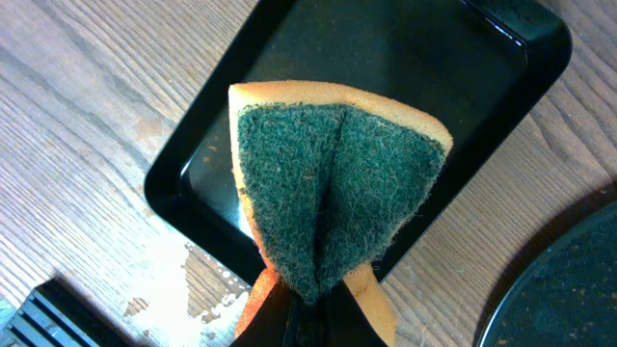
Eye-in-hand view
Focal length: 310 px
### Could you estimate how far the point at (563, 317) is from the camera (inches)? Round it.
It's about 10 inches away.

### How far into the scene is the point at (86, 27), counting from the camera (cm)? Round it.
27 centimetres, roughly.

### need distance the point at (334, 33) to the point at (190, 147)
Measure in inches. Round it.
It's about 6 inches.

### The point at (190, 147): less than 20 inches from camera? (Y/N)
Y

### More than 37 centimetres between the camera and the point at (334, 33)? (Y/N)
N

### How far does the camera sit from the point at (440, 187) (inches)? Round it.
9 inches from the camera.

